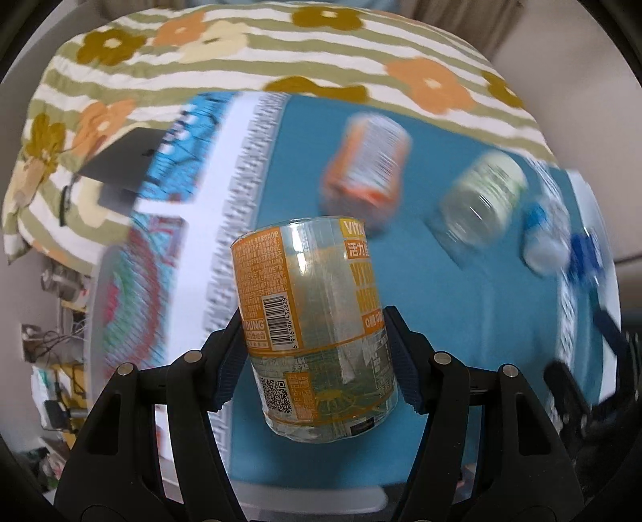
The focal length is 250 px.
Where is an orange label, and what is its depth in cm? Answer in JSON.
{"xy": [261, 284], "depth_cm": 8.2}
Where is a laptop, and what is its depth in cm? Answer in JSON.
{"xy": [120, 168], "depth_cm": 33.1}
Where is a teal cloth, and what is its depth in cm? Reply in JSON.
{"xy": [460, 320], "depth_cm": 19.8}
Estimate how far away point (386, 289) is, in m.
0.201
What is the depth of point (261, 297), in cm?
8.2
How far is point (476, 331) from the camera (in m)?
0.195
